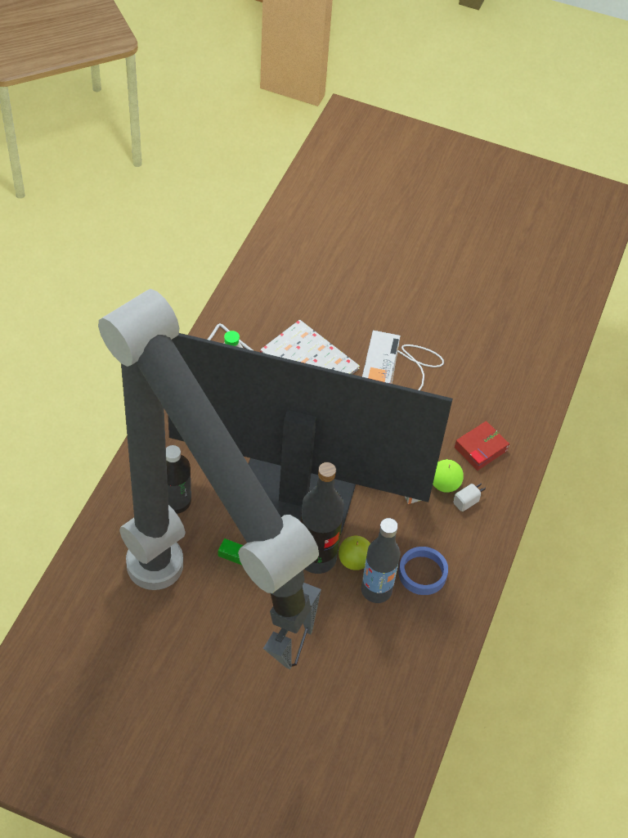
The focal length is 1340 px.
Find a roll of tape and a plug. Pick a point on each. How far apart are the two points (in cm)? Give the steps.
Roll of tape: at (428, 554), depth: about 258.6 cm
Plug: at (468, 497), depth: about 264.0 cm
Offset across the image: about 13.6 cm
Depth offset = 264.0 - 258.6 = 5.4 cm
Straight-line distance = sqrt(offset across the image^2 + depth offset^2) = sqrt(13.6^2 + 5.4^2) = 14.6 cm
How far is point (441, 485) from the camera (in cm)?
265.1
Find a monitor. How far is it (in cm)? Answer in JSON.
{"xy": [318, 424], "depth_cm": 245.2}
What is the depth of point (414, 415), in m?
2.357
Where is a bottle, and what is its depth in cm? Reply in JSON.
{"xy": [178, 479], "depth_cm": 252.9}
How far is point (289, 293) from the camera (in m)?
2.977
